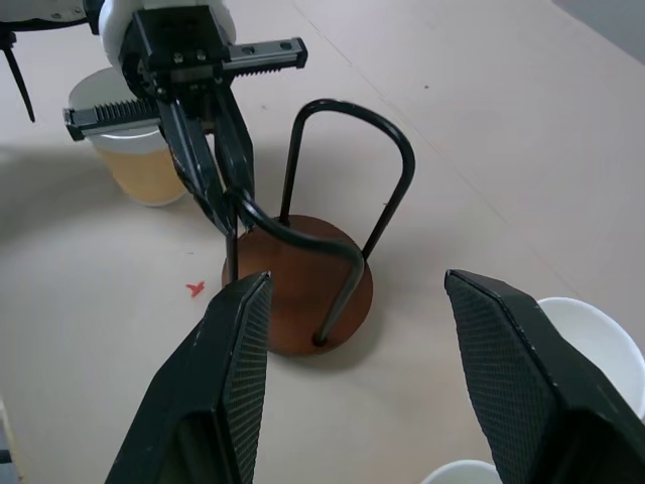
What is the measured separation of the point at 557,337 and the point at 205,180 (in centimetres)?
13.8

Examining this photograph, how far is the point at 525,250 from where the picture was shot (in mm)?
348

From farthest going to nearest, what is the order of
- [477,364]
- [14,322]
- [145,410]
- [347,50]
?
[347,50]
[14,322]
[477,364]
[145,410]

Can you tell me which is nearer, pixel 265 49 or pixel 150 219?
pixel 265 49

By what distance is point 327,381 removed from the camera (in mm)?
267

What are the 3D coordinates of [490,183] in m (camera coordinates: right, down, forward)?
(0.166, -0.059, 0.382)

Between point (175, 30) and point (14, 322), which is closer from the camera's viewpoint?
point (175, 30)

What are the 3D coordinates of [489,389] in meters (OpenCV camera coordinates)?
(0.034, 0.029, 0.078)

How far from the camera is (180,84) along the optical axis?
174 mm

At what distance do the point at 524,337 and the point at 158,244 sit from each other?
0.920ft

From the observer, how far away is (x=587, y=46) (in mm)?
541

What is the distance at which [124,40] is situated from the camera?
0.189 meters

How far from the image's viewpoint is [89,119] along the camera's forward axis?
207mm

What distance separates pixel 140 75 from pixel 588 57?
0.583 m

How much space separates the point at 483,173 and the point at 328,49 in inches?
8.73

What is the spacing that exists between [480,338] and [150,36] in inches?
7.01

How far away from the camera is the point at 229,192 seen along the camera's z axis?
16.8 centimetres

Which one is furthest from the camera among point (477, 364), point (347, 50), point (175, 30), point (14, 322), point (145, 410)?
point (347, 50)

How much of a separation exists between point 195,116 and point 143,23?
0.046 meters

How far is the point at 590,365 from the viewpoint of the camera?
2.51 inches

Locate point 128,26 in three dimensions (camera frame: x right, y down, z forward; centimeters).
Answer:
(-8.8, -10.1, 18.3)

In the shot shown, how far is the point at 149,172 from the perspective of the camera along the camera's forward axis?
0.273 metres
